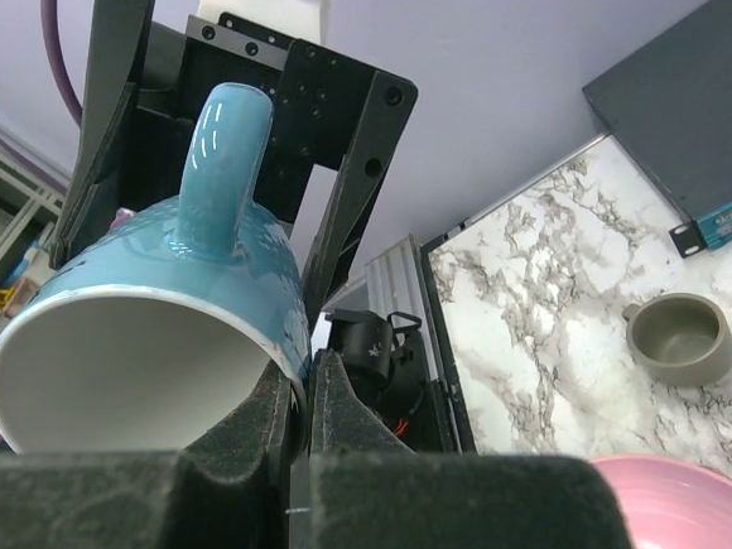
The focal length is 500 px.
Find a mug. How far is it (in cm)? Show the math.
Pixel: (677, 333)
Edges: (672, 295), (686, 385)
Size in the image = √((686 - 672)² + (385 - 295)²) = 91 px
True size ≈ 7.1 cm
Depth = focal length · true size / size in the image = 500 · 7.1 / 91 = 39.0 cm
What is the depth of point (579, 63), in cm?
60.9
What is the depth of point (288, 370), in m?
0.118
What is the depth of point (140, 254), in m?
0.116
